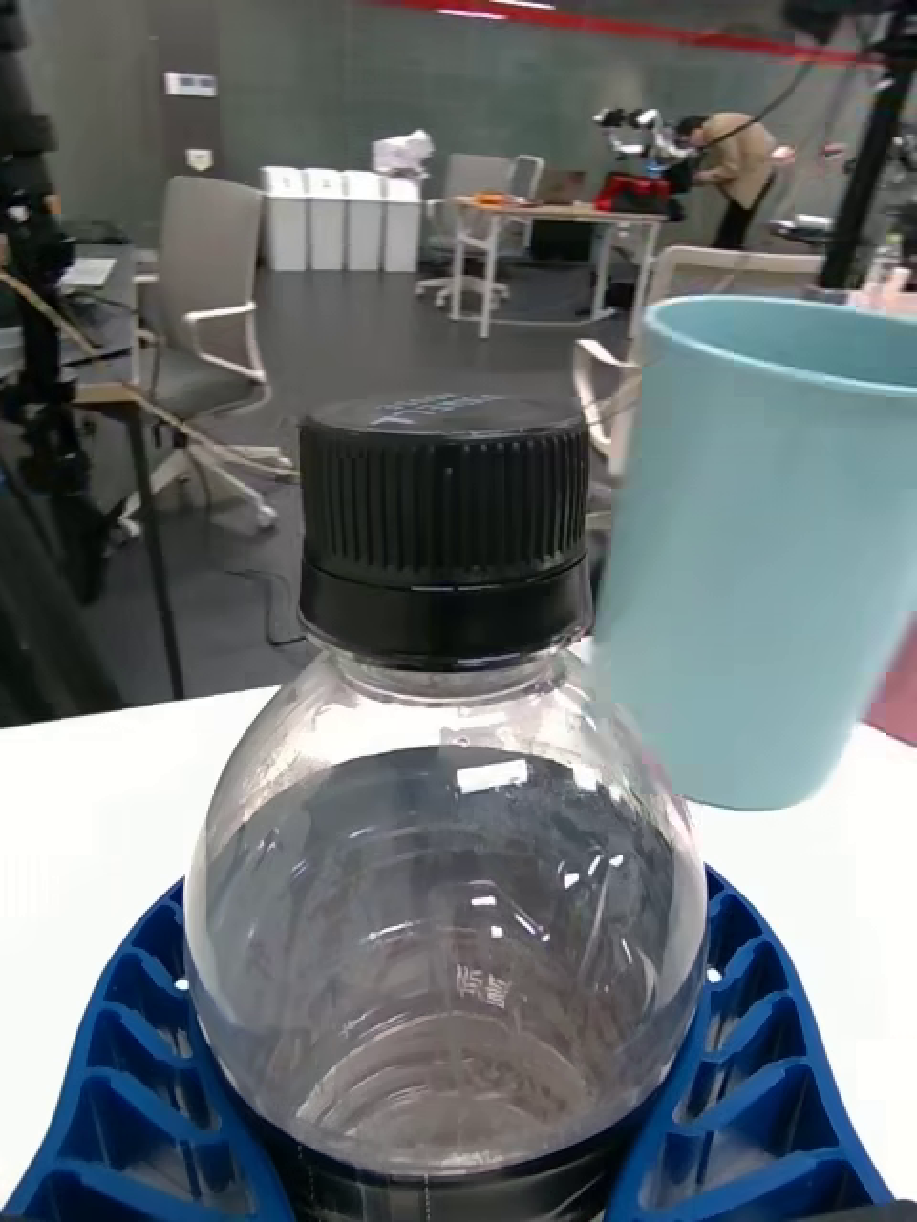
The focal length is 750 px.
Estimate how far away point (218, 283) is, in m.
2.15
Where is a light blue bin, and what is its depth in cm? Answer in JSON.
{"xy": [763, 562], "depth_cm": 30.8}
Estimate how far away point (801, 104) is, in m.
6.65
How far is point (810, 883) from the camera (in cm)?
34.8
